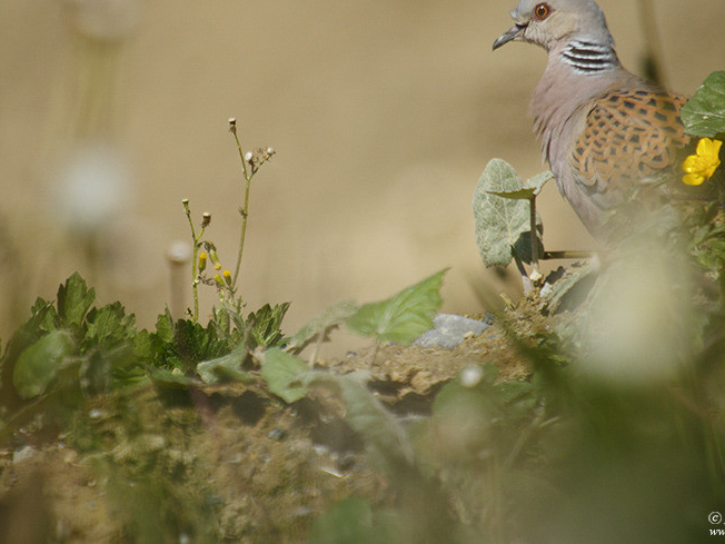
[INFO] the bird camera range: 0.72 m.
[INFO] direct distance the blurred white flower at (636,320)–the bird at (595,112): 0.28 m.
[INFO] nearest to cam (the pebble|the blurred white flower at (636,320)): The blurred white flower.
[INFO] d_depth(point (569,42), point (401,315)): 0.31 m.
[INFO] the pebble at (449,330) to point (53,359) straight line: 0.24 m.
